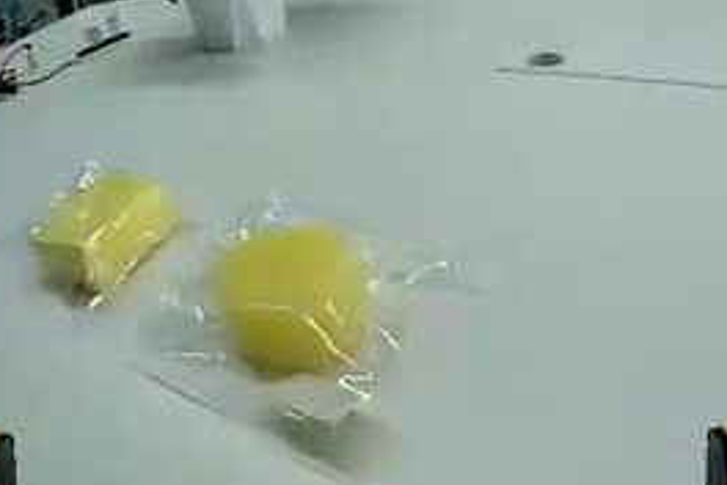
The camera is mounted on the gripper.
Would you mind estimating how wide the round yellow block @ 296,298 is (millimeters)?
80 millimeters
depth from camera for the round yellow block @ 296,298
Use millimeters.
262 millimeters
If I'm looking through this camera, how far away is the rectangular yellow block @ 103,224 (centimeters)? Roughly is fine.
36 centimeters
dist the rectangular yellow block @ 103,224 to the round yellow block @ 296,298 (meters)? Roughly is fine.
0.17 meters
